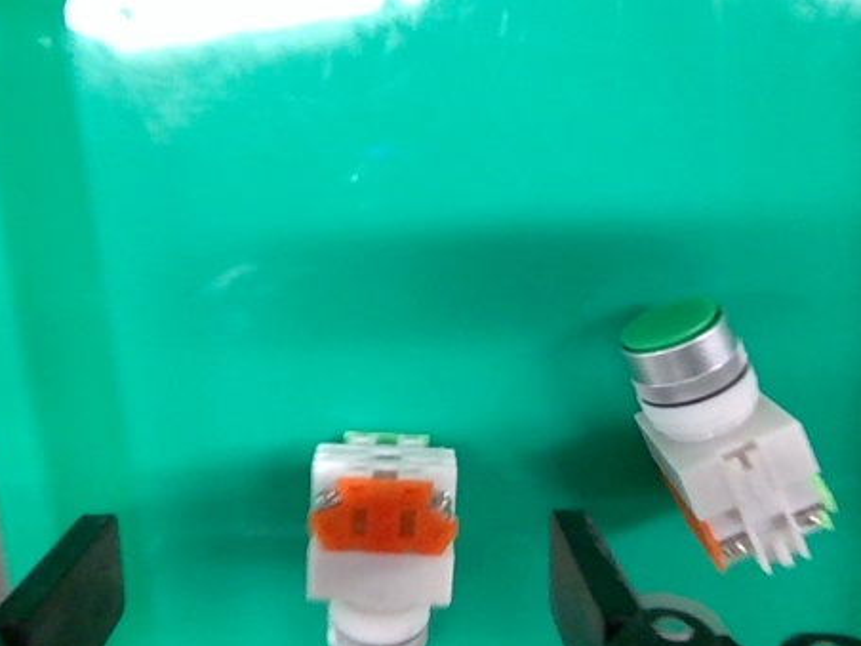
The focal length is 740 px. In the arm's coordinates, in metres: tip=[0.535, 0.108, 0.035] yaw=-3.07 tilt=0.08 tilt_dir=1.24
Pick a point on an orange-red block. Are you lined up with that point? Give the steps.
Orange-red block: pixel (380, 542)
Going straight down, the gripper lands at: (345, 522)
Gap right in the picture ≈ 0.009 m
Gap up in the picture ≈ -0.006 m
Picture right, in the arm's axes = (cos(yaw), sin(yaw)) = (cos(-3.07), sin(-3.07)) = (-0.997, -0.072)
Picture up, in the arm's axes = (-sin(yaw), cos(yaw)) = (0.072, -0.997)
Move = gap right × picture right + gap up × picture up = 0.009 × (-0.997, -0.072) + (-0.006) × (0.072, -0.997) = (-0.009, 0.005) m
Goal = tip + move = (0.535, 0.108) + (-0.009, 0.005) = (0.526, 0.113) m
Length of the move = √((-0.009)² + 0.005²) = 0.010 m
Lined up (within 0.02 m)? 0.010 < 0.02, so yes
